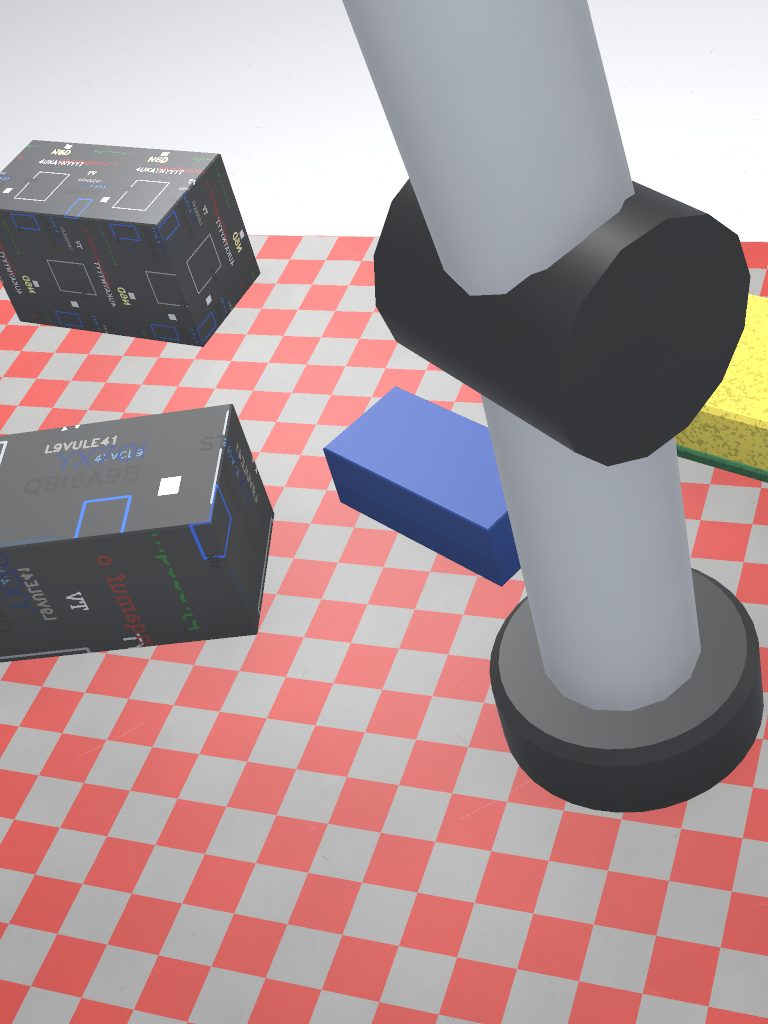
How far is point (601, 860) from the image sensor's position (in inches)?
20.93

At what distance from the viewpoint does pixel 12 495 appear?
63.4 centimetres

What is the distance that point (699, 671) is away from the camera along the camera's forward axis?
53.5 cm

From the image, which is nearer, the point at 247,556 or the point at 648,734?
the point at 648,734

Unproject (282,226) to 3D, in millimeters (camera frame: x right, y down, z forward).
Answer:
(-132, -372, 2044)

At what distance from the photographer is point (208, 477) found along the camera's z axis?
0.61 metres

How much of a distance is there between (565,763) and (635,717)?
1.11 inches

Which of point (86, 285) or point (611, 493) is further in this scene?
point (86, 285)

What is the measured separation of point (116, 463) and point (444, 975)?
0.804 feet

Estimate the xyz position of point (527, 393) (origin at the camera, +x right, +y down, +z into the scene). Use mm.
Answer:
(38, -31, 412)

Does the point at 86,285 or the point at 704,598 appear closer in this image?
the point at 704,598

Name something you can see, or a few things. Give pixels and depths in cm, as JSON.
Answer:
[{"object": "box", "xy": [123, 240], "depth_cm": 75.8}]

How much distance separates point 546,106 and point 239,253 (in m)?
0.45

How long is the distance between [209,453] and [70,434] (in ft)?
0.22

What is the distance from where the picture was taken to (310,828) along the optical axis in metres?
0.57

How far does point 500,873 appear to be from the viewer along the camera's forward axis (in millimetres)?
537

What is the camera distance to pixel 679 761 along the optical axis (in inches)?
20.49

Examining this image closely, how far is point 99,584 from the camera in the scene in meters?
0.62
